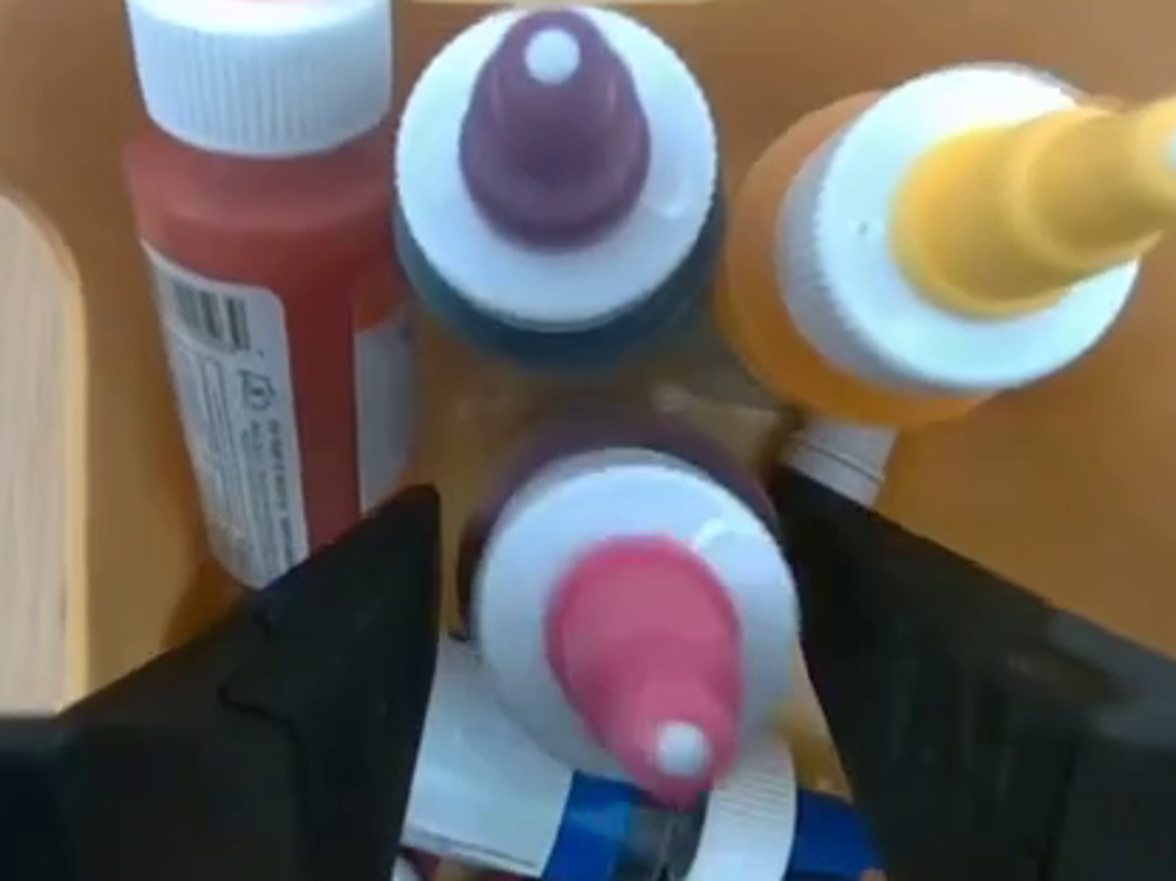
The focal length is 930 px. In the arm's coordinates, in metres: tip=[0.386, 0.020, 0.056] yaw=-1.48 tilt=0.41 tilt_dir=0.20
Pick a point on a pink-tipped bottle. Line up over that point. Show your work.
Pink-tipped bottle: at (636, 604)
Going straight down, the gripper lands at: (602, 547)
Gap right in the image ≈ 0.002 m
Gap up in the image ≈ -0.001 m
Image right, in the arm's axes = (cos(yaw), sin(yaw)) = (cos(-1.48), sin(-1.48)) = (0.091, -0.996)
Image up, in the arm's axes = (-sin(yaw), cos(yaw)) = (0.996, 0.091)
Move = gap right × image right + gap up × image up = 0.002 × (0.091, -0.996) + (-0.001) × (0.996, 0.091) = (-0.001, -0.002) m
New position = tip + move = (0.386, 0.020) + (-0.001, -0.002) = (0.385, 0.018) m
Length of the move = √((-0.001)² + (-0.002)²) = 0.002 m
Lined up to begin with (within 0.02 m)? 0.002 < 0.02, so yes
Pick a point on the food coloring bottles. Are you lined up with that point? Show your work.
Food coloring bottles: at (545, 199)
Going straight down, the gripper lands at: (602, 547)
Gap right in the image ≈ -0.006 m
Gap up in the image ≈ 0.032 m
Image right, in the arm's axes = (cos(yaw), sin(yaw)) = (cos(-1.48), sin(-1.48)) = (0.091, -0.996)
Image up, in the arm's axes = (-sin(yaw), cos(yaw)) = (0.996, 0.091)
Move = gap right × image right + gap up × image up = -0.006 × (0.091, -0.996) + 0.032 × (0.996, 0.091) = (0.031, 0.009) m
New position = tip + move = (0.386, 0.020) + (0.031, 0.009) = (0.417, 0.029) m
Length of the move = √(0.031² + 0.009²) = 0.032 m
Lined up (within 0.02 m)? 0.032 ≥ 0.02, so no
